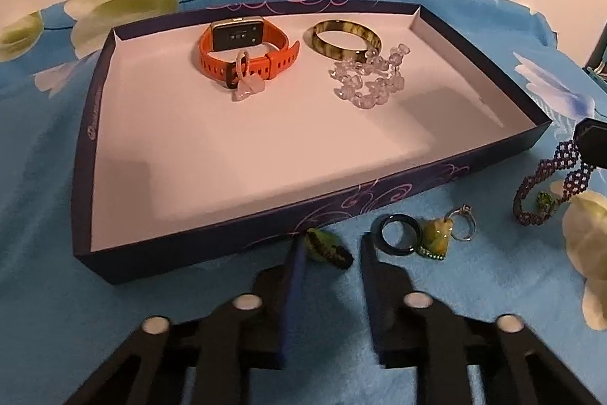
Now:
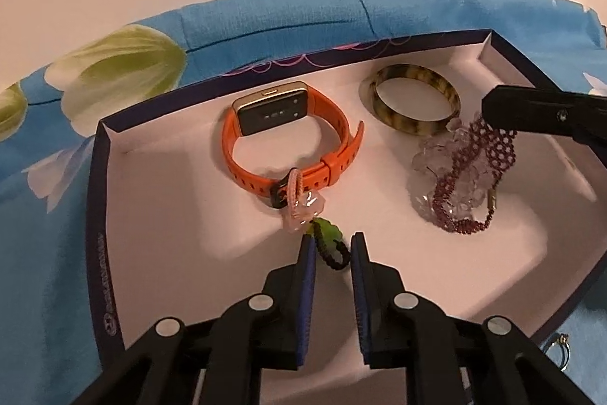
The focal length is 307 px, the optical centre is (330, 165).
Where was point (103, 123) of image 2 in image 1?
[113, 31]
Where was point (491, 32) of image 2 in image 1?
[420, 7]
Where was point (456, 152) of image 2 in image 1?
[370, 69]
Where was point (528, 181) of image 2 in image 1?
[435, 101]
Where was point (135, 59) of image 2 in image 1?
[139, 2]
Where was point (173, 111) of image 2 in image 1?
[166, 30]
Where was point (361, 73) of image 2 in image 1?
[307, 24]
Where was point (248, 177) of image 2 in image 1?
[213, 62]
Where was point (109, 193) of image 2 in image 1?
[109, 72]
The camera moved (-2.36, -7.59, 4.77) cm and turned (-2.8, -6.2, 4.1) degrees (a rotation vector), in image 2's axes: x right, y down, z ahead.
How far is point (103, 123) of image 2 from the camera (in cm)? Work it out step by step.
In image 1: (113, 31)
Lens distortion: too large to triangulate
Depth ≈ 13.8 cm
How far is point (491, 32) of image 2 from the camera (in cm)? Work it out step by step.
In image 1: (420, 7)
Lens distortion: too large to triangulate
Depth ≈ 21.7 cm
